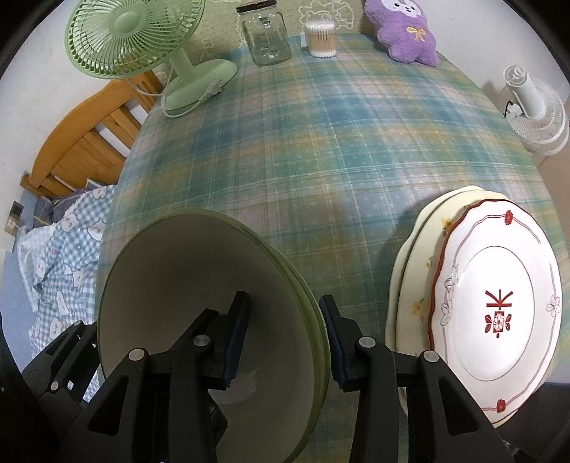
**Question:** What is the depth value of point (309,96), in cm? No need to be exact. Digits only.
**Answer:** 25

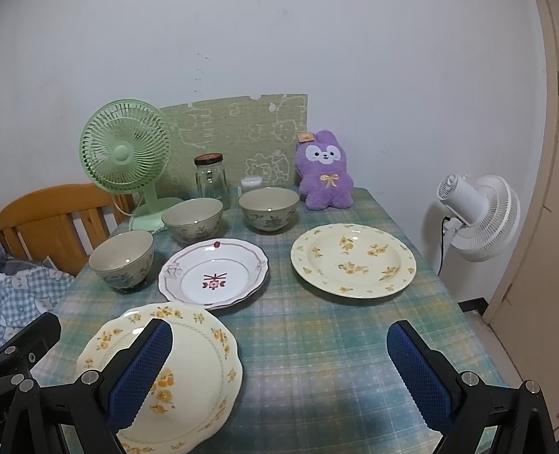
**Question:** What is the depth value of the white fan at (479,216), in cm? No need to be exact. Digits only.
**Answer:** 60

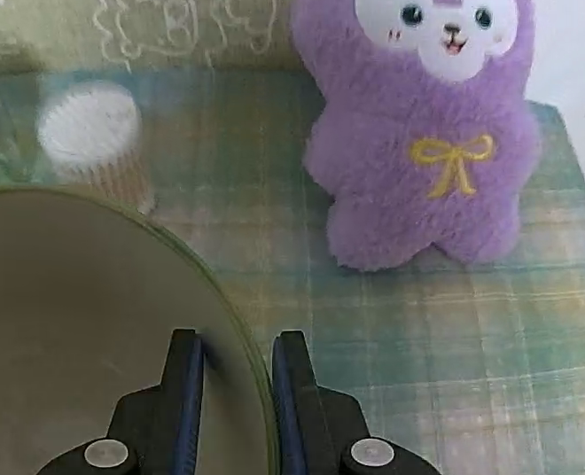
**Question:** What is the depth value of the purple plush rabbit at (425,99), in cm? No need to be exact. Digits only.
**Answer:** 25

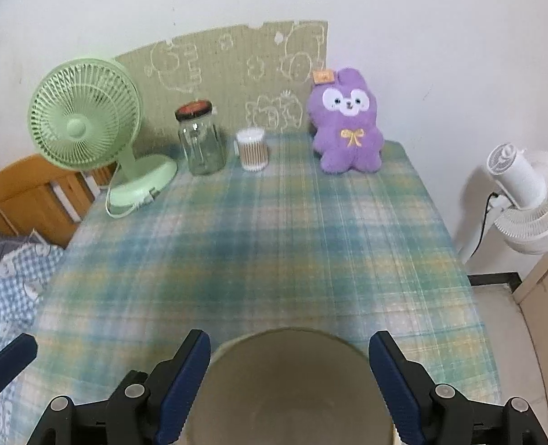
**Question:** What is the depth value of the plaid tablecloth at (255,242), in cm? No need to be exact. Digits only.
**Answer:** 41

